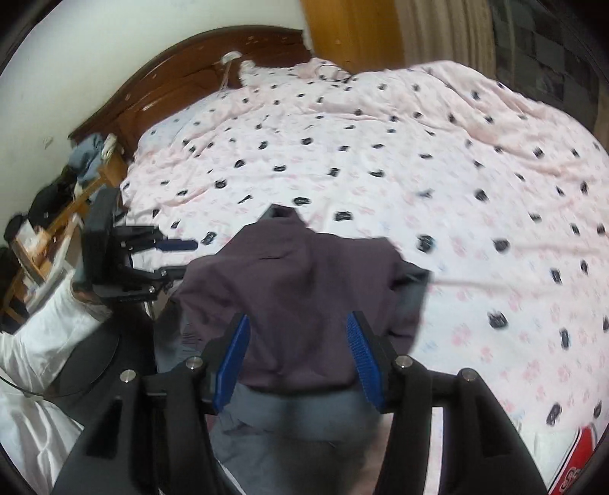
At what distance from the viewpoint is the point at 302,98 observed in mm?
790

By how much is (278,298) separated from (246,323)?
0.102 m

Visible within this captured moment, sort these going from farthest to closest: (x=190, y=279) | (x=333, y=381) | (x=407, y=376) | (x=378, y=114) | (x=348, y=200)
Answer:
(x=378, y=114) → (x=348, y=200) → (x=190, y=279) → (x=333, y=381) → (x=407, y=376)

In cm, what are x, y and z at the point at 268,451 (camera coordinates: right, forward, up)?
(-3.0, 17.5, -19.7)

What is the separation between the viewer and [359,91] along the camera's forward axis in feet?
2.145

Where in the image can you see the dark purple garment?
(300,296)

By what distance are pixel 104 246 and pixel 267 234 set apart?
0.194 meters

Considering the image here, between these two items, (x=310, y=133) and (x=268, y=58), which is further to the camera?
(x=268, y=58)

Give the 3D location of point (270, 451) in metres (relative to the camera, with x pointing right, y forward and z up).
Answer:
(-0.027, 0.175, -0.196)

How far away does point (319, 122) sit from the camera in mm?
694

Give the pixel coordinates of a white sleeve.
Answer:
(41, 335)

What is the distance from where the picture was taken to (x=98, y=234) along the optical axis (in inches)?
6.54

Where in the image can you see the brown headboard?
[182,64]

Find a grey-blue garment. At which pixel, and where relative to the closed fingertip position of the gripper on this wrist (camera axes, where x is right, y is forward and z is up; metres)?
(289, 415), offset (-0.009, 0.066, -0.122)

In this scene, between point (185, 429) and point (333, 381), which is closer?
point (185, 429)

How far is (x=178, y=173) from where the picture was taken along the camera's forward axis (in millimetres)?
641

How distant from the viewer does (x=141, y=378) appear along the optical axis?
0.217 ft

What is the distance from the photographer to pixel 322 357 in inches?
8.15

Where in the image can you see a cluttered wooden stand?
(57, 229)

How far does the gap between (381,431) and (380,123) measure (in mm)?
752

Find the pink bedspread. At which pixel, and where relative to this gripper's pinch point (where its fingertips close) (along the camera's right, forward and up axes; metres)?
[419,159], offset (0.270, 0.310, 0.252)

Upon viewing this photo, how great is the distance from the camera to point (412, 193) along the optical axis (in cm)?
37.5

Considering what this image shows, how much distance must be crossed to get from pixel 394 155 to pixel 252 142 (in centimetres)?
43.2
